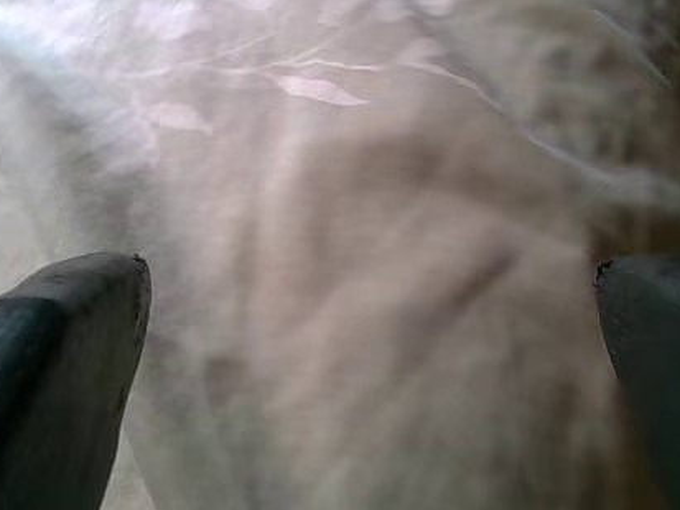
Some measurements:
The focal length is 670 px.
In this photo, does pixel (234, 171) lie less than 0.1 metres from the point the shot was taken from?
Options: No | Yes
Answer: No
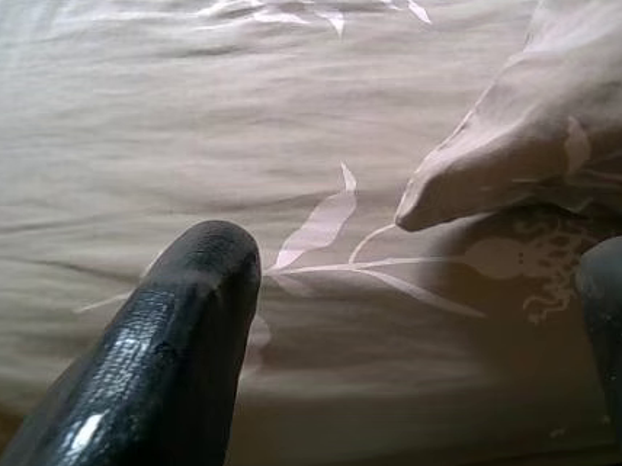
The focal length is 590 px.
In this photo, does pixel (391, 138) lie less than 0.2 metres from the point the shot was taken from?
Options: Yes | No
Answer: No
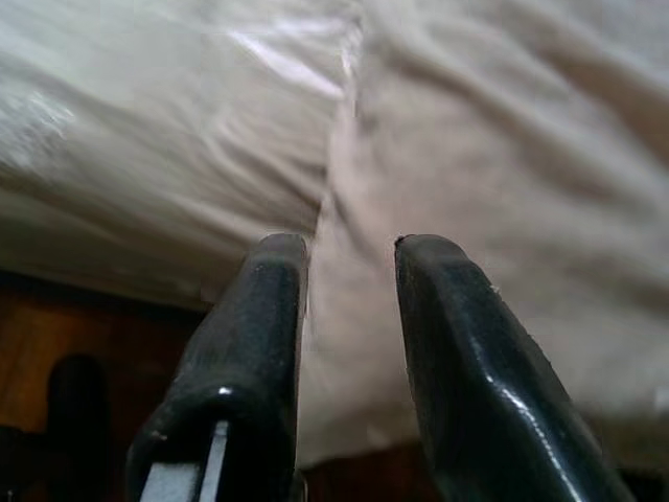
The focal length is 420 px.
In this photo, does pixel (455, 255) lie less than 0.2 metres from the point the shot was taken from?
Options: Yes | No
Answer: Yes
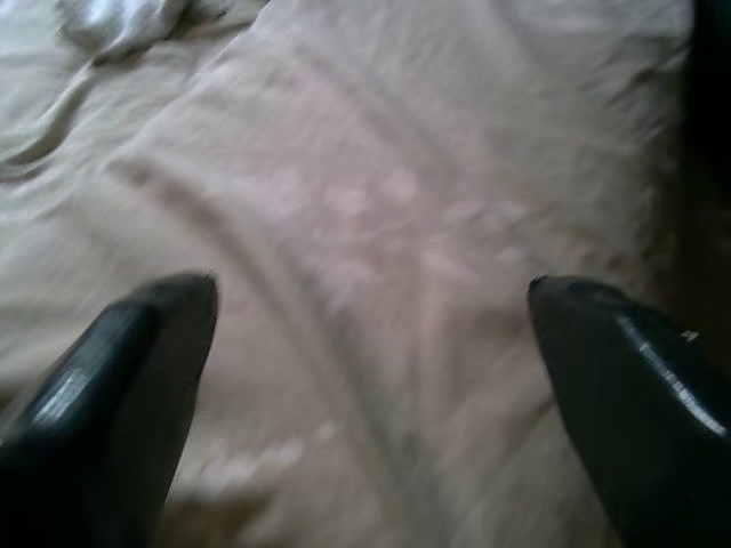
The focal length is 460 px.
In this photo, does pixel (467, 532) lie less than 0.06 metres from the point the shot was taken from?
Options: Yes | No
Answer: No
